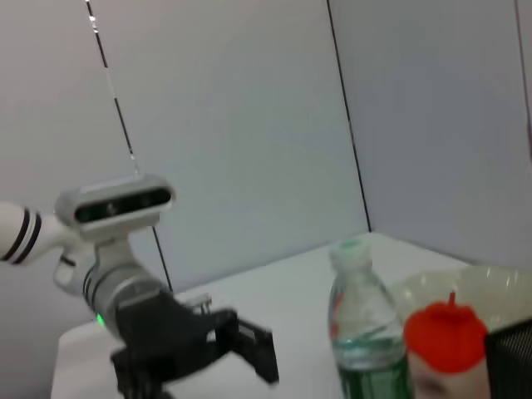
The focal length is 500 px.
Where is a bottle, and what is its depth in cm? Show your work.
Location: (364, 323)
Opposite edges: (329, 327), (398, 316)
Span in the image = √((398 − 329)² + (327 − 316)²) = 70 px
True span ≈ 5.5 cm
Depth = focal length × true span ÷ span in the image = 500 × 5.5 ÷ 70 = 39.3 cm
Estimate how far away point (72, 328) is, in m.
0.858
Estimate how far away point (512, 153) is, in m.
0.624
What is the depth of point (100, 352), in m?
0.728
